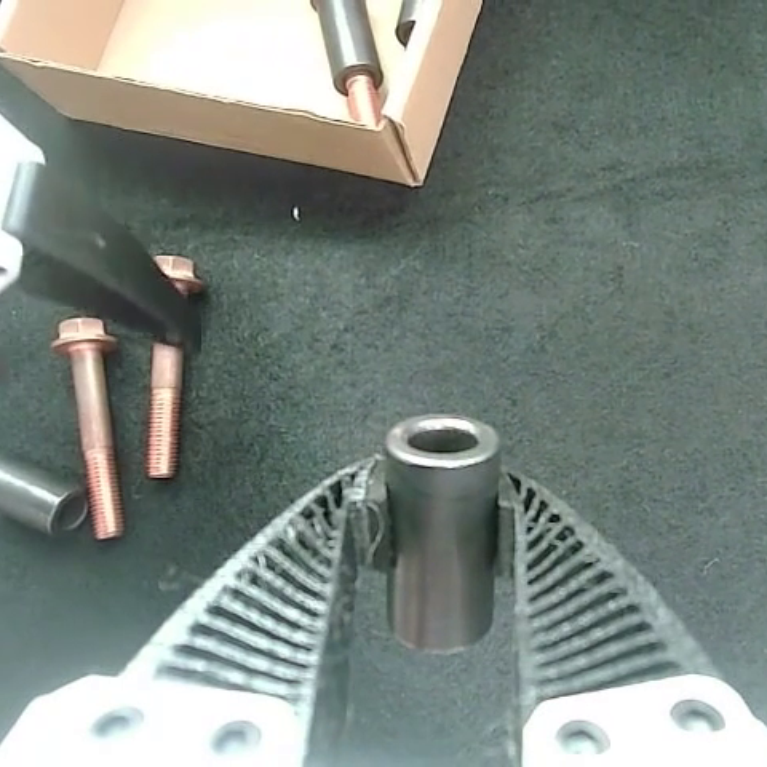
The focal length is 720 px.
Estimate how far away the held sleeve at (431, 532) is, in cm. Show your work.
True span ~ 1.8 cm
Edges: (392, 532), (497, 532)
Apparent span = 497 - 392 = 105 px
Distance from the camera = focal length * true span / apparent span = 720 * 1.8 / 105 = 12.3 cm
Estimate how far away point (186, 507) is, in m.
0.25
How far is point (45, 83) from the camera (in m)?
0.26
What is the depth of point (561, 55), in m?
0.27
